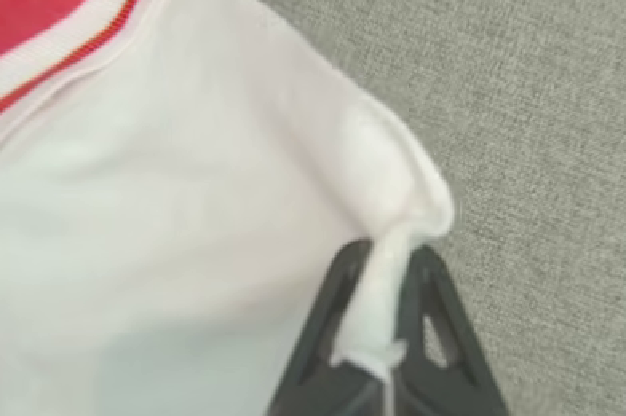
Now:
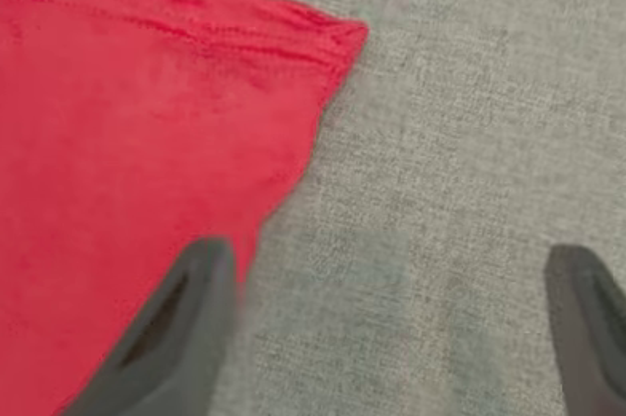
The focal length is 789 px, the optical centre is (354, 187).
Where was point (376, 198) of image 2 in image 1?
out of view
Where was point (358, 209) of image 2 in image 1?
out of view
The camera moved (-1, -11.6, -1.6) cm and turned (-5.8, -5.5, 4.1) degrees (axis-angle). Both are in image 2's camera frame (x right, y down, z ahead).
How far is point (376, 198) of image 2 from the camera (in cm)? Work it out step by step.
Same point in image 1: out of view, so can't triangulate
Depth by eye ≈ 20.9 cm
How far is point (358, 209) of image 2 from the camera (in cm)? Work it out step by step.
Same point in image 1: out of view, so can't triangulate
Depth by eye ≈ 20.9 cm
